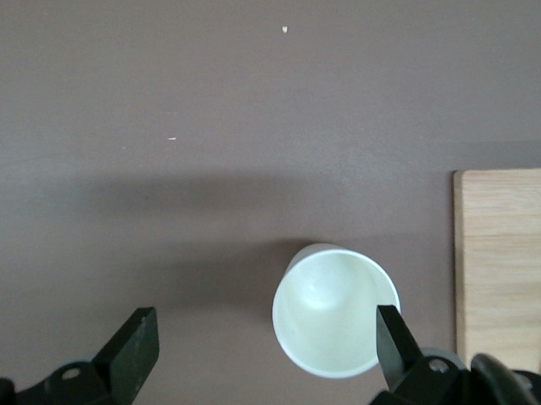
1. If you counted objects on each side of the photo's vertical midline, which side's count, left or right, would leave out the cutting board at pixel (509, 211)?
left
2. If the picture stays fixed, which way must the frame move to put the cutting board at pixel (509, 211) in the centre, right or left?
right
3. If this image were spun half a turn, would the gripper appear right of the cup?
yes
